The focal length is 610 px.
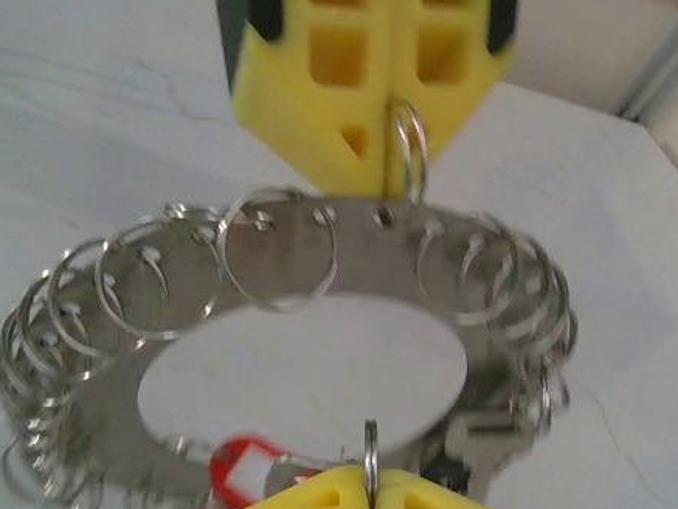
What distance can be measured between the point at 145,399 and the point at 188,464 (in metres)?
0.124

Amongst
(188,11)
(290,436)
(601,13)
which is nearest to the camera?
(290,436)

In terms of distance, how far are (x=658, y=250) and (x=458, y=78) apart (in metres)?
0.502

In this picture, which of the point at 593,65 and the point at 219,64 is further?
the point at 593,65

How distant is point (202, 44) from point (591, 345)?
37.6 centimetres

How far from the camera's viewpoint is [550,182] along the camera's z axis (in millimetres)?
553

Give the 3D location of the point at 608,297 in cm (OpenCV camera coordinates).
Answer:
(20.7, 3.3, 45.7)

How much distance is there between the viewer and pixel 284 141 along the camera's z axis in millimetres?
122

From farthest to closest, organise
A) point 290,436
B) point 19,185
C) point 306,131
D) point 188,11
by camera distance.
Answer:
point 188,11, point 19,185, point 290,436, point 306,131

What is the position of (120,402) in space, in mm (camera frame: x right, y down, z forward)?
(-47, 32, 132)

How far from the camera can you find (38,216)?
1.054 feet

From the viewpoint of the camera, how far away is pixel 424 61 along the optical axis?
11.6cm

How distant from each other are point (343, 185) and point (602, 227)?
0.474 metres

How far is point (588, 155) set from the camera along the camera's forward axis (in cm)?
62.5

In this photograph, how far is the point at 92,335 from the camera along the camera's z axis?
118mm

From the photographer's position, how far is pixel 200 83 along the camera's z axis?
46.1 cm

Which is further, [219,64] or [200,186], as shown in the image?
[219,64]

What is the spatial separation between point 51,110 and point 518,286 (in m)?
0.345

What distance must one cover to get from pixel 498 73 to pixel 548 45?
2.235 ft

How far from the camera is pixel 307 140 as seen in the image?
113 mm

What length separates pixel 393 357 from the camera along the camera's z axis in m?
0.339

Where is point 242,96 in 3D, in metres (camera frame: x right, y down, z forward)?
(-0.018, -0.030, 0.120)
